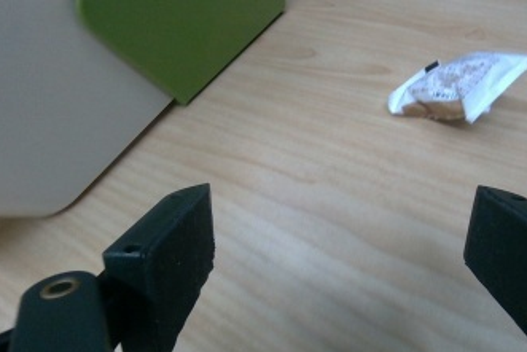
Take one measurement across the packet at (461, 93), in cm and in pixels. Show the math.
True span ≈ 3.0 cm
Edges: (460, 118), (464, 56)
Span in the image = sqrt((464 - 460)^2 + (118 - 56)^2) = 62 px
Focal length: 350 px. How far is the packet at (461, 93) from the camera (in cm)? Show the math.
Distance from the camera = focal length * true span / span in the image = 350 * 3.0 / 62 = 16.9 cm
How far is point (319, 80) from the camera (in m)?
0.21
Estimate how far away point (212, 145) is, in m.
0.18
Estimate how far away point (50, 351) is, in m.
0.05
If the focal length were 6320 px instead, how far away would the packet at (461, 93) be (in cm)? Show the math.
Distance from the camera = focal length * true span / span in the image = 6320 * 3.0 / 62 = 305.8 cm
